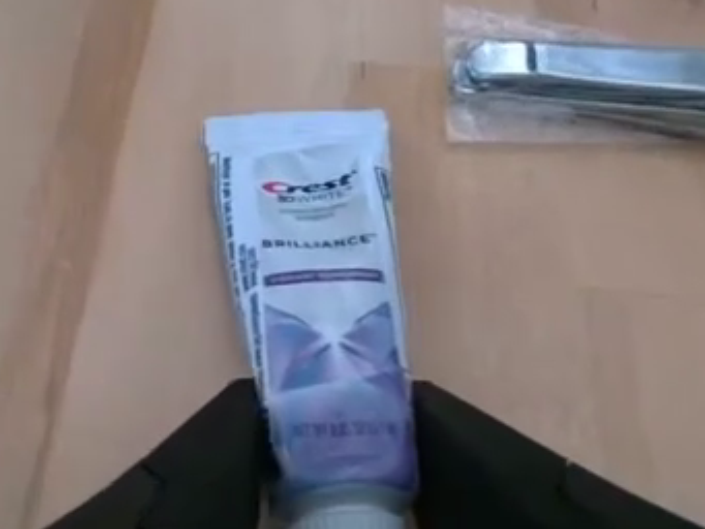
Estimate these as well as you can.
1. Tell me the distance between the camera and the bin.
I can't see the bin here.
2. What's the depth of the toothpaste tube in this frame?
3.9 inches.
